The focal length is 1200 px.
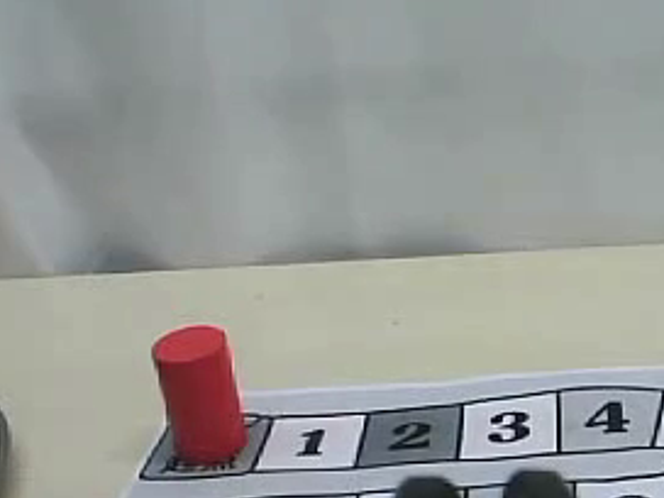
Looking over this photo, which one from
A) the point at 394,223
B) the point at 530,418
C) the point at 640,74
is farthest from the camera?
the point at 394,223

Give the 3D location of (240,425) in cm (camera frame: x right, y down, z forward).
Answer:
(-4.3, 8.3, 56.8)

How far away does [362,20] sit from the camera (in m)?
0.70

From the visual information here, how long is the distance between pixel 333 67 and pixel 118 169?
6.15 inches

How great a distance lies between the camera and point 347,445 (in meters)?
0.56

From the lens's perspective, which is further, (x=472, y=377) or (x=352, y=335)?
(x=352, y=335)

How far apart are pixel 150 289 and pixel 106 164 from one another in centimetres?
8.3

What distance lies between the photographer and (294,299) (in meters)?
0.71

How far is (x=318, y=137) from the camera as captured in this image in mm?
735

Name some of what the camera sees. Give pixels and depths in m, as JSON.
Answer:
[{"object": "board", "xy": [506, 430], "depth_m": 0.545}]

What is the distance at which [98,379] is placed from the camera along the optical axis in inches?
25.74

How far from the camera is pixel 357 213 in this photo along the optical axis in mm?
751

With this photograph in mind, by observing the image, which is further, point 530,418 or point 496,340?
point 496,340

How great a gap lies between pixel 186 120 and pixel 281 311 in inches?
5.39

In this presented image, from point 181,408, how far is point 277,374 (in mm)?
87

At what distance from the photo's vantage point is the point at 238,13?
0.71 metres

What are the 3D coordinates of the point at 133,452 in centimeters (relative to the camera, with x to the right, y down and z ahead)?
(-9.4, 9.7, 57.9)

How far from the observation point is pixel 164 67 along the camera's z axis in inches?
28.96
